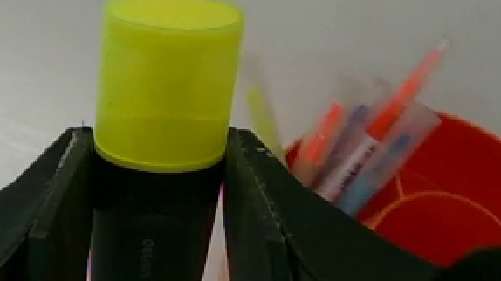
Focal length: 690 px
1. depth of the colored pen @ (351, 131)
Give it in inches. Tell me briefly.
About 11.2 inches from the camera.
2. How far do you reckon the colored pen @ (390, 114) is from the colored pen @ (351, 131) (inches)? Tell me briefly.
About 0.8 inches.
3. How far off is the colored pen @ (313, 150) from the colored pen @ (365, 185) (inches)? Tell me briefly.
Estimated: 1.1 inches.
